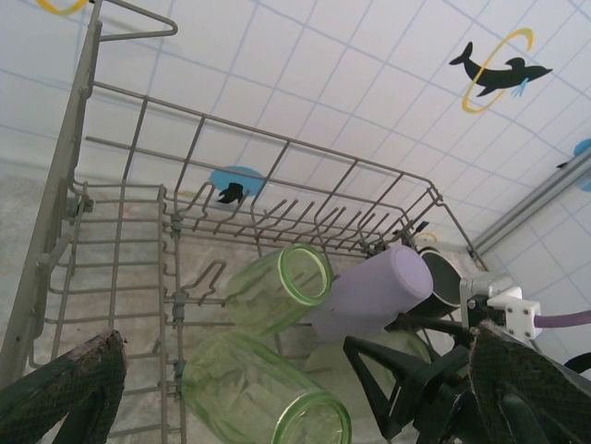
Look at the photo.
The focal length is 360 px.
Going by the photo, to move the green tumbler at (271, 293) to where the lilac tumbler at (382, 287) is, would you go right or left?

right

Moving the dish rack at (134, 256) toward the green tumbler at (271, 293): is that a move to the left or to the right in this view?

right

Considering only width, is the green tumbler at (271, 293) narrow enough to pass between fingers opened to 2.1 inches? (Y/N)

N

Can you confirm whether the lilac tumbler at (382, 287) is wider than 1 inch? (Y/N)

Y

